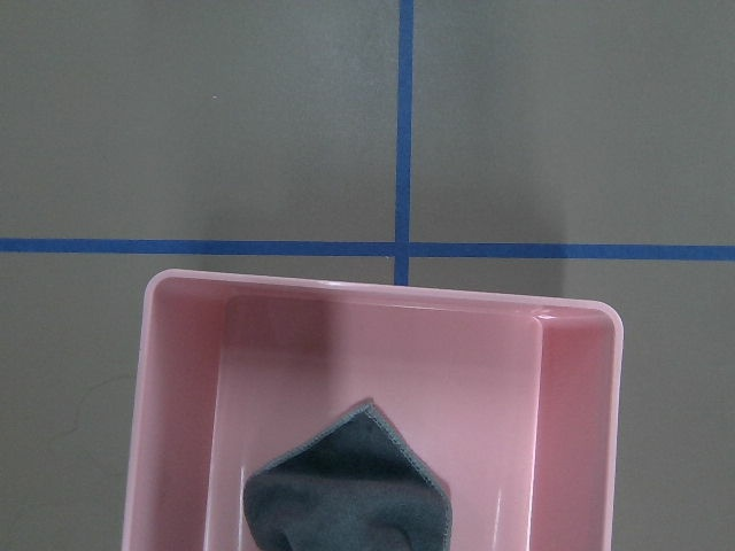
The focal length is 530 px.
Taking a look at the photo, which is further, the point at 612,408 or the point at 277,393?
the point at 277,393

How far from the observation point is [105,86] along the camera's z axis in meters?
0.390

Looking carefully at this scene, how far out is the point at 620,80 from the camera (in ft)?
1.232

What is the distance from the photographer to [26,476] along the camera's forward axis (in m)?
0.381

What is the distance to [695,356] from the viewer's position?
365mm

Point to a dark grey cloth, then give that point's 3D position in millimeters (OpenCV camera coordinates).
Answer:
(346,494), at (-15, 142, 342)

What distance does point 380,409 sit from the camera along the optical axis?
371 mm

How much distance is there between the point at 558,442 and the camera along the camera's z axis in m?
0.334

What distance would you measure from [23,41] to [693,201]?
50.0 cm

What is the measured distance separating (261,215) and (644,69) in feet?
0.956

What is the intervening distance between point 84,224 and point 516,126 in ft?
1.048

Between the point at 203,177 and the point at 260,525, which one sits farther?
the point at 203,177

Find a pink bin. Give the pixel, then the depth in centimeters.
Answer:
(573, 403), 31.4 centimeters

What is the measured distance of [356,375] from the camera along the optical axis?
14.65 inches

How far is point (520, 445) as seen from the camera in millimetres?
365

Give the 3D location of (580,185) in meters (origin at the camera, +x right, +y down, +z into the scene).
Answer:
(0.149, -0.062, 0.374)

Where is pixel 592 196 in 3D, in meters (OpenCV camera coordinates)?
(0.157, -0.054, 0.373)

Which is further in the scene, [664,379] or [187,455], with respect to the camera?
[664,379]

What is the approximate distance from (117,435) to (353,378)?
0.174 m
